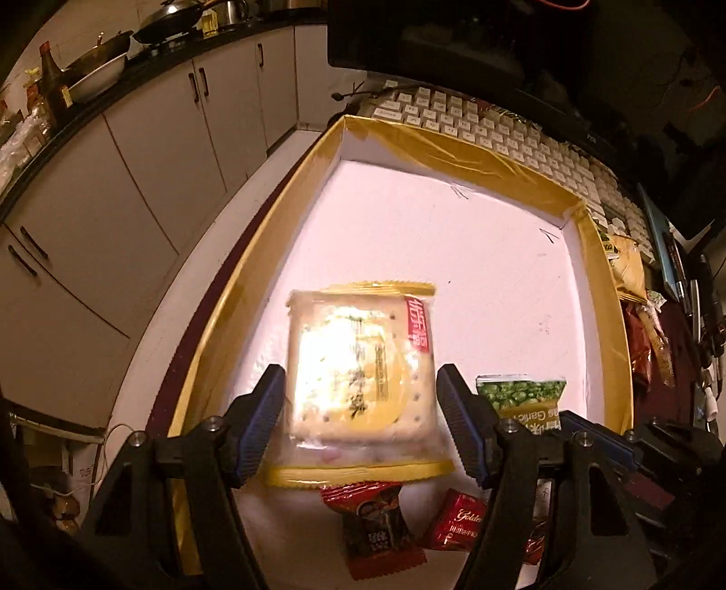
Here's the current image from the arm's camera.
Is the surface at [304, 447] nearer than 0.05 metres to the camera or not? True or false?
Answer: False
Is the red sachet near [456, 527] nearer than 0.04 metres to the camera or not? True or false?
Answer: False
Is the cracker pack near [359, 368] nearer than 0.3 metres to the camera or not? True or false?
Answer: True
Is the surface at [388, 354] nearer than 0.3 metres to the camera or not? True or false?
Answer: True
